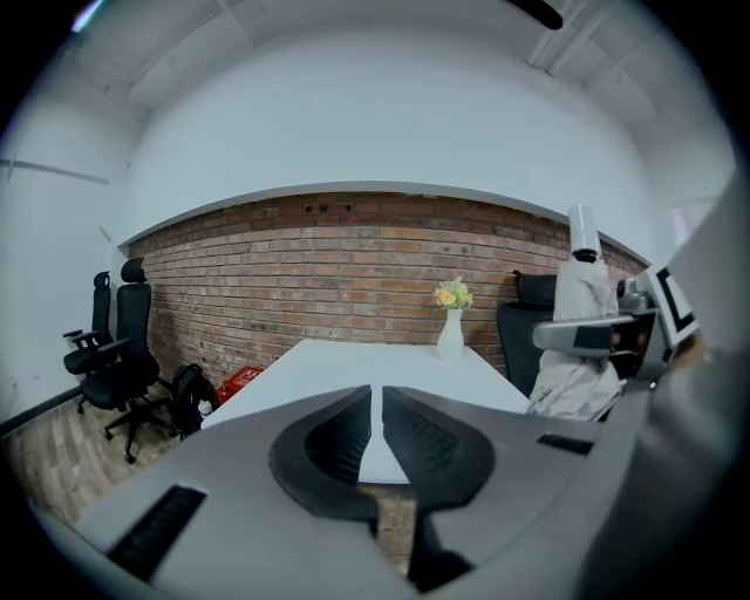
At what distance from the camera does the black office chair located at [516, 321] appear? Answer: It's 61.8 cm away.
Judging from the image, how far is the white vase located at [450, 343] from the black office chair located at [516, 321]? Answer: ~30.4 cm
